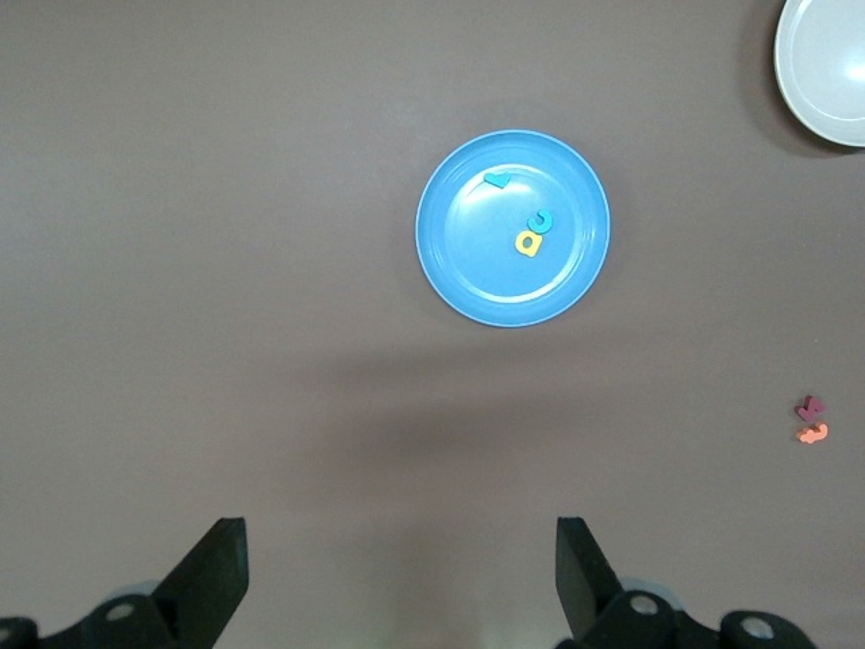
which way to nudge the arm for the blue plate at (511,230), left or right Right
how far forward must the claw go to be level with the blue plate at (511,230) ~39.7cm
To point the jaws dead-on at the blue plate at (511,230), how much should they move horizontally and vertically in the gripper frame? 8.8cm to the right / 13.2cm up
